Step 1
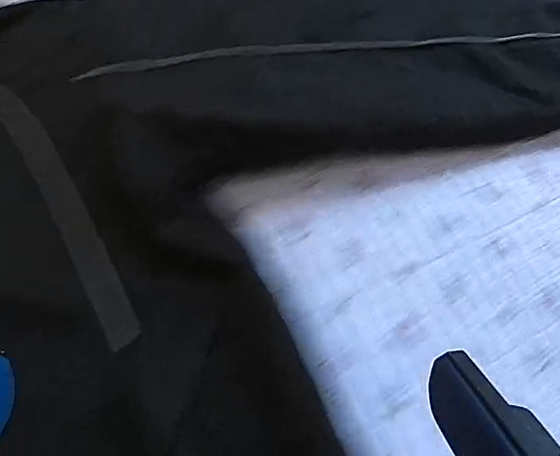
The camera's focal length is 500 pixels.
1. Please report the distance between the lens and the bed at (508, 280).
About 0.248 m from the camera.
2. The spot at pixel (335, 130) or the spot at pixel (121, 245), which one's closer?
The spot at pixel (121, 245) is nearer the lens.
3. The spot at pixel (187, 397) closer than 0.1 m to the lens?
nope
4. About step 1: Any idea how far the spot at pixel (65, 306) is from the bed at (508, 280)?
approx 0.230 m
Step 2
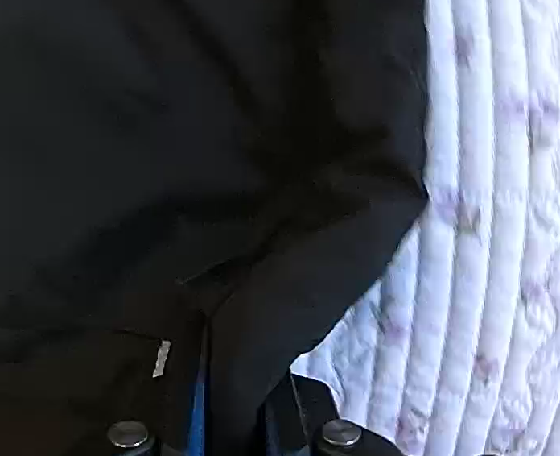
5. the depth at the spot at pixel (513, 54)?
About 0.151 m from the camera.
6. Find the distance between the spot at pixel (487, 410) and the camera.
About 0.178 m.
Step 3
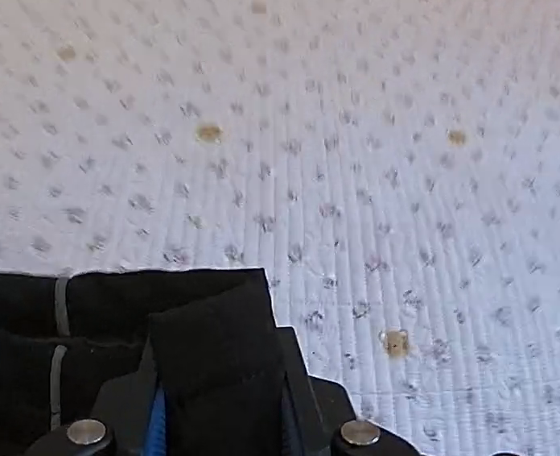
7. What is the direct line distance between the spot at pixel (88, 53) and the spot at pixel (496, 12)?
About 0.574 m apart.
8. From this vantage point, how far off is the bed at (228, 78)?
Looks like 0.456 m.
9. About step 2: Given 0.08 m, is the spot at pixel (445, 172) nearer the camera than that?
nope
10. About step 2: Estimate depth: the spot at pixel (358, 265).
Around 0.111 m.
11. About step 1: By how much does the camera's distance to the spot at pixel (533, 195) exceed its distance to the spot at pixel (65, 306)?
By about 0.055 m.
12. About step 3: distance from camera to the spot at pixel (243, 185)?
It's roughly 0.379 m from the lens.
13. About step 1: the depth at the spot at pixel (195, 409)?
Roughly 0.195 m from the viewpoint.
